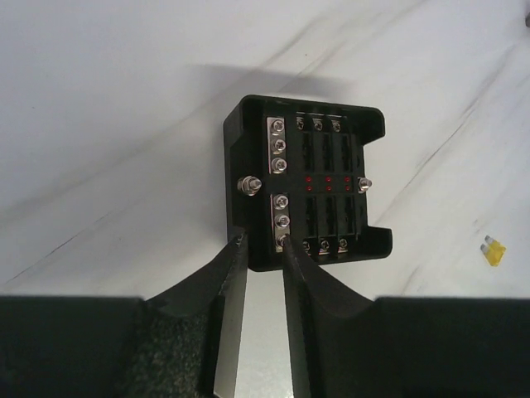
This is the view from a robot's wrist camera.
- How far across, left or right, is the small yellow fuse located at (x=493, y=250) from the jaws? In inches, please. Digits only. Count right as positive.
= 7.6
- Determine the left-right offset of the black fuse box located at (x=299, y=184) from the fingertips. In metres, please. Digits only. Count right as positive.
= 0.024
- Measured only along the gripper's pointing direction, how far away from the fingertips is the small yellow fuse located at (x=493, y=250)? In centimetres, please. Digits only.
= 5.4
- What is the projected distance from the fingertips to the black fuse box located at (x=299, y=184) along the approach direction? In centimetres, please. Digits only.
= 3.2
